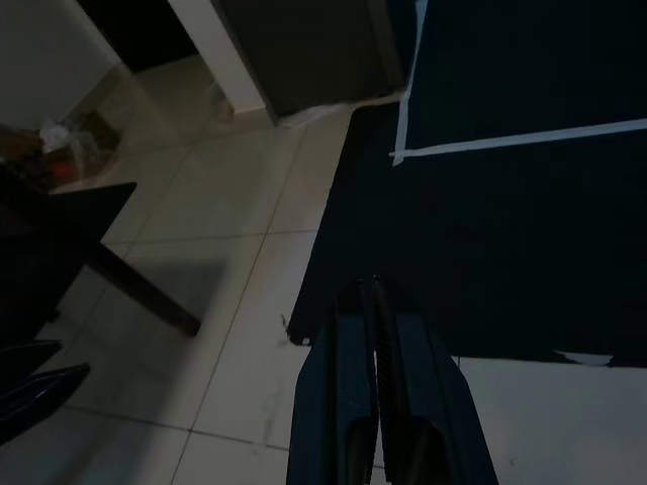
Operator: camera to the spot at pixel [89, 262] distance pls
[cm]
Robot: 87.0
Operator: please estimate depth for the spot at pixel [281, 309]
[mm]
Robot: 1043
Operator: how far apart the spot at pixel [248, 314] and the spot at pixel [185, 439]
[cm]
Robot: 31.8
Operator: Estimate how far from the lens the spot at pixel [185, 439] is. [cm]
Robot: 92.3
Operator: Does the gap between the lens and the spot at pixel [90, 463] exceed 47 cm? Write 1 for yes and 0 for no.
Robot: 1
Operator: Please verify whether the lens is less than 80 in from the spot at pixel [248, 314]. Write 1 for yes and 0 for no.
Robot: 1
